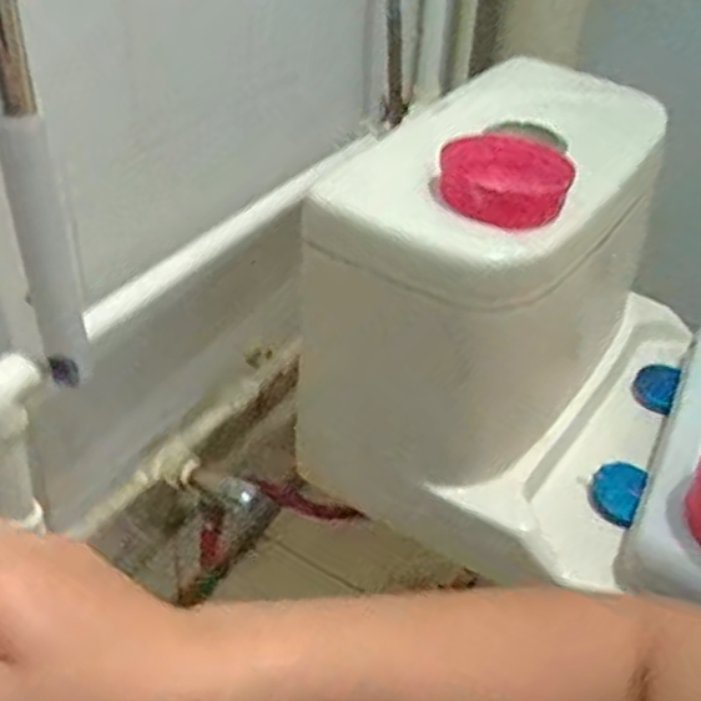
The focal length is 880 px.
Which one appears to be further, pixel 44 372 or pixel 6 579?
pixel 44 372

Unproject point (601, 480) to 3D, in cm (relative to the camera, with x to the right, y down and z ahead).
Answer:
(20.9, 10.8, 72.5)

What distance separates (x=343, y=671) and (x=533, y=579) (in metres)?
0.445

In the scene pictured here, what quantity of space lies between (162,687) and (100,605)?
0.124 ft

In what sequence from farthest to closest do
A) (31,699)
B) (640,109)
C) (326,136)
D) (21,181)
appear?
(326,136) > (640,109) > (21,181) > (31,699)

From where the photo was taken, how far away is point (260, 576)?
3.718 ft

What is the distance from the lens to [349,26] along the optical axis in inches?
38.07

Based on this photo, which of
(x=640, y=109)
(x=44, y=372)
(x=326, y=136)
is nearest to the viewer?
(x=44, y=372)

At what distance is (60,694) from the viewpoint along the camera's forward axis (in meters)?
0.317

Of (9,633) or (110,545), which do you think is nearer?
(9,633)

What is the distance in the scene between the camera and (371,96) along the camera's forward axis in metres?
1.037

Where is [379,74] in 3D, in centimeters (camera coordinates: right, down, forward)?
(3.5, -32.3, 102.1)

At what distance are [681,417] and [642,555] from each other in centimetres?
21.4

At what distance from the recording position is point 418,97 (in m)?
1.135

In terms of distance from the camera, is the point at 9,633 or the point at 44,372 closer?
the point at 9,633

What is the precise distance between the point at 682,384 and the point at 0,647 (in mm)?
670

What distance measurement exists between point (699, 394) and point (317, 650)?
58.0 centimetres

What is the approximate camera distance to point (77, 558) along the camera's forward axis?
34.6 cm

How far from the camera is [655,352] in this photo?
2.845ft

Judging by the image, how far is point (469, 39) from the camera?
4.036 feet

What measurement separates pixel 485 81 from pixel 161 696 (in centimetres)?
61.2

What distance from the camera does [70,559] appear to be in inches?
13.51

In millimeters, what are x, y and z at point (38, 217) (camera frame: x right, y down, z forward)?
(-202, -86, 580)
